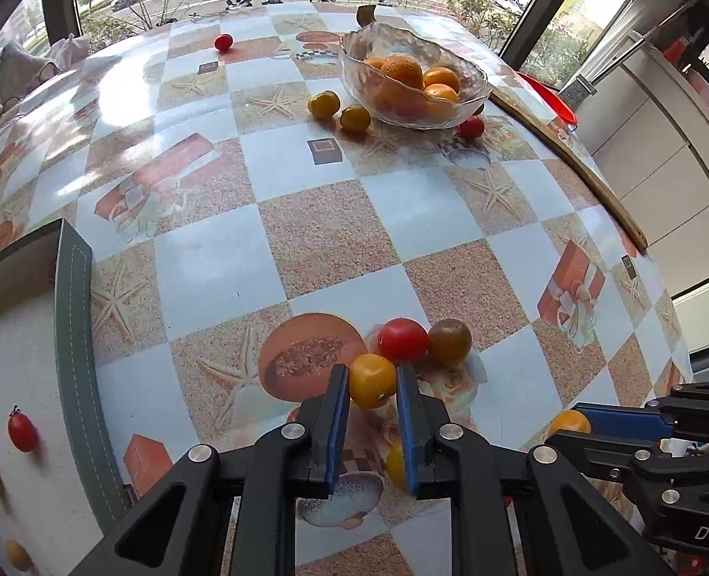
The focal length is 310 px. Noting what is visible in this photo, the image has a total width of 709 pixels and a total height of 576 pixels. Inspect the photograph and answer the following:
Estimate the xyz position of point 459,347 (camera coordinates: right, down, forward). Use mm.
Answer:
(51, 29, 141)

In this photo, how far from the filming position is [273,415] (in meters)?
0.13

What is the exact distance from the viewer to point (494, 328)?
0.549ft

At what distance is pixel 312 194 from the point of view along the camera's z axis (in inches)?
7.05

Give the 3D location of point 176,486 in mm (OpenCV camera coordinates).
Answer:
(-46, 49, 55)

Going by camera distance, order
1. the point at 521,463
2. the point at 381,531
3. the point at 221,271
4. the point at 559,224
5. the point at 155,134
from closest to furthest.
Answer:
the point at 521,463 → the point at 381,531 → the point at 221,271 → the point at 155,134 → the point at 559,224

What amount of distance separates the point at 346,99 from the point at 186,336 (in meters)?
0.21

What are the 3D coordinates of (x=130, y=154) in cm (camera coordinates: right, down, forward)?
(-17.1, -10.1, 16.9)

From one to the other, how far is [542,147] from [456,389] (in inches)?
10.89

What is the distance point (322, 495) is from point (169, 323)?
0.12 meters

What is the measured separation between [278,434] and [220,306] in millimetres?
87

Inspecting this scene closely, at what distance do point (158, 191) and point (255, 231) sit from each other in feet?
0.26

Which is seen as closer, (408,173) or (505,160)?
(408,173)

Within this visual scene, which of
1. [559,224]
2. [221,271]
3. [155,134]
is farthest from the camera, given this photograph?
[559,224]

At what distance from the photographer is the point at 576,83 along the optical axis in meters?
0.96

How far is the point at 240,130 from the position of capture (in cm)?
19.1

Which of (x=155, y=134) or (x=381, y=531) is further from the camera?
(x=155, y=134)

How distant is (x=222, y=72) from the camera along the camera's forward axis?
0.22 meters

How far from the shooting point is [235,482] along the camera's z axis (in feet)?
0.22

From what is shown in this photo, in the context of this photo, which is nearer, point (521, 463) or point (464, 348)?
point (521, 463)

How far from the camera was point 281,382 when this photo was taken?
5.40 inches

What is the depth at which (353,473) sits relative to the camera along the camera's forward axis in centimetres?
12.6

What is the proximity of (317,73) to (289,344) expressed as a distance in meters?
0.24
